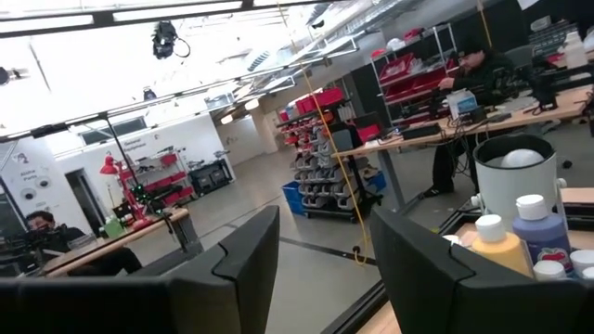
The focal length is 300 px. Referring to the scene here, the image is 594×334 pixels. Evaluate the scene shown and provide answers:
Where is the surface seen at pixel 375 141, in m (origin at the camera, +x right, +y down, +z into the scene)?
(0.658, -0.245, 2.607)

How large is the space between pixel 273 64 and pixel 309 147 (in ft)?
8.879

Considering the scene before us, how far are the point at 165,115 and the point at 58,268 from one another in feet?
11.074

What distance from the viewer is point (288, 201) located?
4.192 meters

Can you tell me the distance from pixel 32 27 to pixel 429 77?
445.4 cm

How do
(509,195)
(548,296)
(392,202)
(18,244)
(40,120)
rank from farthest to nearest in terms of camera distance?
(40,120) → (392,202) → (18,244) → (509,195) → (548,296)

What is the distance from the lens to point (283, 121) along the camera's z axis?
11.914ft

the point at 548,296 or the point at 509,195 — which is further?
the point at 509,195

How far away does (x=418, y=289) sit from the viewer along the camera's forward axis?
2.84 inches

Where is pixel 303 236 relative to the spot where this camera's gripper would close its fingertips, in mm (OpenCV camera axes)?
(39, 710, 3192)

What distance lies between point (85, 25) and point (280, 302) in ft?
8.053

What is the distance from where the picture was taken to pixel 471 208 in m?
0.679

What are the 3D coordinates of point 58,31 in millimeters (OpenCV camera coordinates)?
(-1667, -957, 2052)

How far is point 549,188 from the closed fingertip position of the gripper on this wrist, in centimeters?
47.5

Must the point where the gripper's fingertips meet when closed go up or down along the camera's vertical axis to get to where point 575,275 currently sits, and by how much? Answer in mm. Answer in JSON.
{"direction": "down", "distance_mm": 92}

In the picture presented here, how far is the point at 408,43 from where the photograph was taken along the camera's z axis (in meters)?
4.645

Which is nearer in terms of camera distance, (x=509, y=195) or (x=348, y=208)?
(x=509, y=195)

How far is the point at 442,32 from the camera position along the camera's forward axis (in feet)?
14.166

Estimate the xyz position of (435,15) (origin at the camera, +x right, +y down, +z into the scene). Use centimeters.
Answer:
(203.9, -231.3, 445.7)

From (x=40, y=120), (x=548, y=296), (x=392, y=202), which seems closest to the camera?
(x=548, y=296)

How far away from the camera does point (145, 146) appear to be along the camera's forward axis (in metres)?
4.811

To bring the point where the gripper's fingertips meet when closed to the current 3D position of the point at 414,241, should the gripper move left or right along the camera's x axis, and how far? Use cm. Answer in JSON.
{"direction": "right", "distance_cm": 1.9}

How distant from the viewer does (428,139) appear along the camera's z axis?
6.765 ft

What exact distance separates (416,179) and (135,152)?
164.22 inches

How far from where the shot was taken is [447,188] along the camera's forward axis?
289.9 cm

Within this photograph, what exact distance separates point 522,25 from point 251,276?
193.73 inches
